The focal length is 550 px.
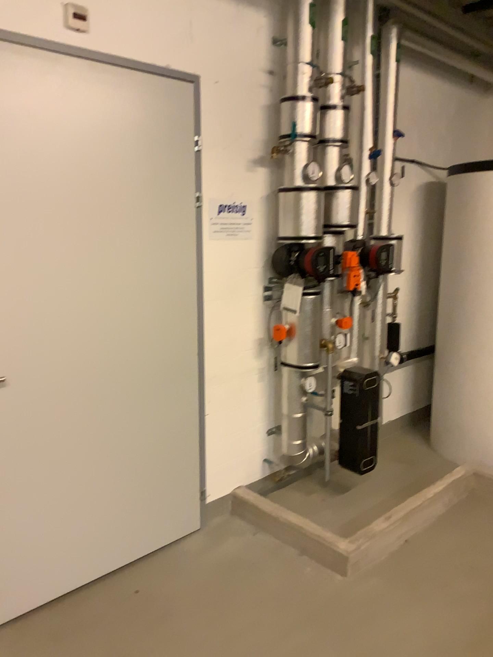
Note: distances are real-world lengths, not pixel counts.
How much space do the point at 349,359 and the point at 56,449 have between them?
1762 millimetres

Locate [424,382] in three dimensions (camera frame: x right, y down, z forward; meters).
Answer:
(1.43, 0.49, 4.38)

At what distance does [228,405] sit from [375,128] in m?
1.89

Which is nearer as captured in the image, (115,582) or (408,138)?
(115,582)

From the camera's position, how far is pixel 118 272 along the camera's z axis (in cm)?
234

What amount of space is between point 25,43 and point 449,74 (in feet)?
10.7

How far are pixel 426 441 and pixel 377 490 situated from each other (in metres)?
0.97

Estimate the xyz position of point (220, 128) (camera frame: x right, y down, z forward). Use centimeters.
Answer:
(-12, -94, 266)

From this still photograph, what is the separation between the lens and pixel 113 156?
225 cm

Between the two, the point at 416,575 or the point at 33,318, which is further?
the point at 416,575

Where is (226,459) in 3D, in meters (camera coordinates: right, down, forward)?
(-0.11, 0.76, 2.99)

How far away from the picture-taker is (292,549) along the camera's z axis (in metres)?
2.68

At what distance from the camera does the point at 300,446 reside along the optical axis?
10.3 feet

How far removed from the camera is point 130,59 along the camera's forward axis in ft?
7.31

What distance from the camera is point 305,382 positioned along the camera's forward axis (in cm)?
297

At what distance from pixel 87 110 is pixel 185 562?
2058mm

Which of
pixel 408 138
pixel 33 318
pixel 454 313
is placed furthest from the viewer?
pixel 408 138

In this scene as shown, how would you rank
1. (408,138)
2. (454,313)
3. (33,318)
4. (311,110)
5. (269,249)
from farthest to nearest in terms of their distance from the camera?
(408,138) > (454,313) > (269,249) > (311,110) > (33,318)

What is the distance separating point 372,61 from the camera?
3279 millimetres

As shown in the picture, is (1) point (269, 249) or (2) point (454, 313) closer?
(1) point (269, 249)

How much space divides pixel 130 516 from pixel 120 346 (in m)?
0.82

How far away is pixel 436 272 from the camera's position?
13.5 ft

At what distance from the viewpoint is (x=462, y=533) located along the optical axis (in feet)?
9.25
